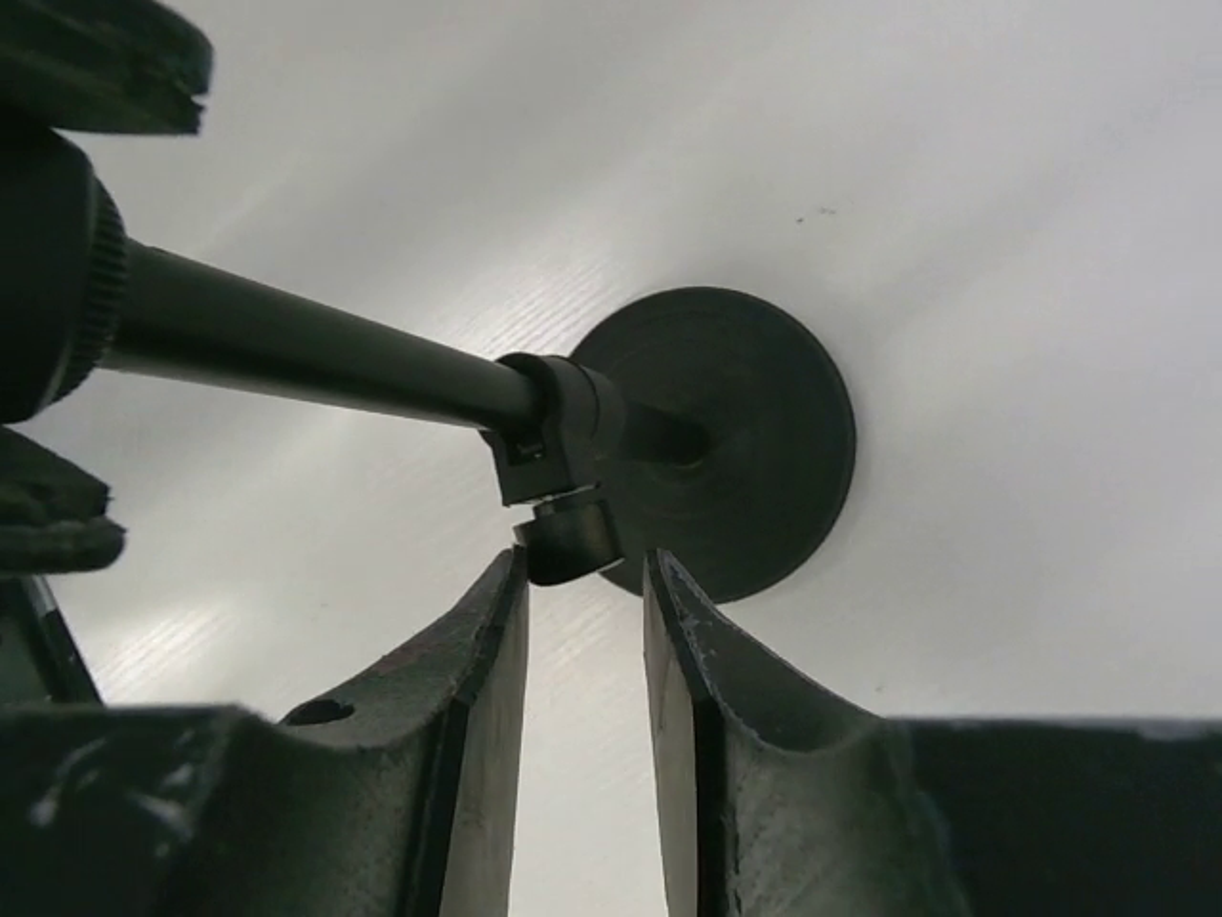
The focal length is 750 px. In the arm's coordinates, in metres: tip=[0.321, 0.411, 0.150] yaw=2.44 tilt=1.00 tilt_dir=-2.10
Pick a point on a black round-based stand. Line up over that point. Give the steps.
Black round-based stand: pixel (718, 358)
Spot straight below the gripper: (592, 566)
Gap right in the image ≈ 0.014 m
Gap up in the image ≈ 0.071 m
Image right, in the arm's axes = (cos(yaw), sin(yaw)) = (cos(2.44), sin(2.44)) = (-0.764, 0.645)
Image up, in the arm's axes = (-sin(yaw), cos(yaw)) = (-0.645, -0.764)
Move = gap right × image right + gap up × image up = 0.014 × (-0.764, 0.645) + 0.071 × (-0.645, -0.764) = (-0.056, -0.045) m
Target = tip + move = (0.321, 0.411) + (-0.056, -0.045) = (0.265, 0.366) m
Distance to move = √((-0.056)² + (-0.045)²) = 0.072 m
Already lined up (within 0.02 m)? 0.072 ≥ 0.02, so no
